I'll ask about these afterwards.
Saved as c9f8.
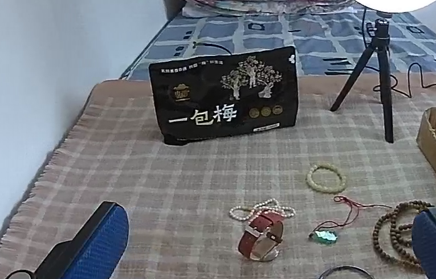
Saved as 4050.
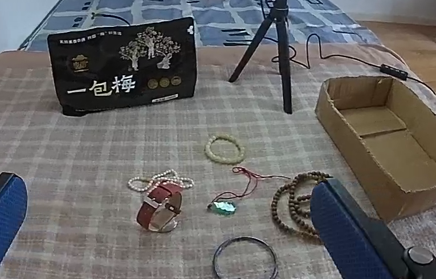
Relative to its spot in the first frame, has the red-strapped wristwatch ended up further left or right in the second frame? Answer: left
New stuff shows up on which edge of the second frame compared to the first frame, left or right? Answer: right
